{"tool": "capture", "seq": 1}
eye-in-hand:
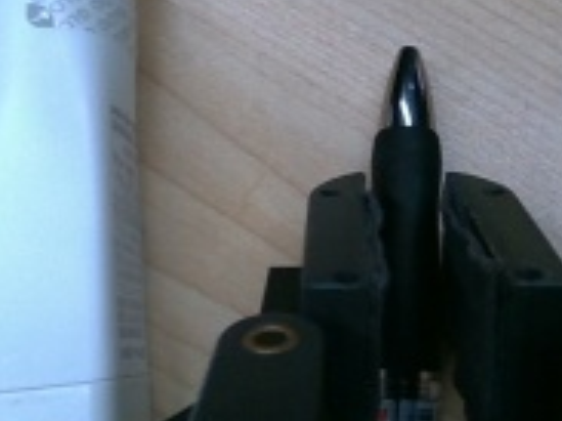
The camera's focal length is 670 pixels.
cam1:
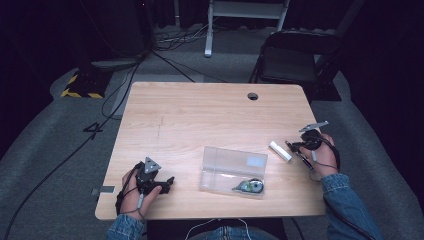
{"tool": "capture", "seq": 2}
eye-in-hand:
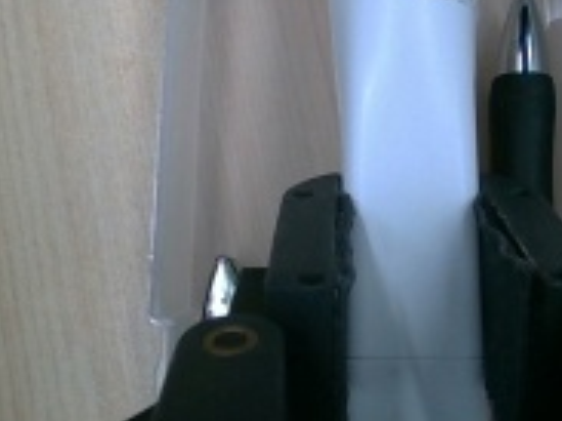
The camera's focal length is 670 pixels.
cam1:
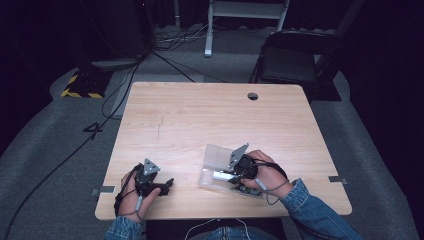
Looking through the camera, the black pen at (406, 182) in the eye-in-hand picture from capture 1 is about 89 millimeters away.
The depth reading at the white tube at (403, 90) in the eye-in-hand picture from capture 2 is 81 millimeters.
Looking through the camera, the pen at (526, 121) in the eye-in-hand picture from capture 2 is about 113 millimeters away.
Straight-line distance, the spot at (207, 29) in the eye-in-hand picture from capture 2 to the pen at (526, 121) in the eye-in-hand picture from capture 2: 63 millimeters.
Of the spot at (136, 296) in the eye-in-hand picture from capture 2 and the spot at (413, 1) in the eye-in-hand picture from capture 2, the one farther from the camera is the spot at (136, 296) in the eye-in-hand picture from capture 2.
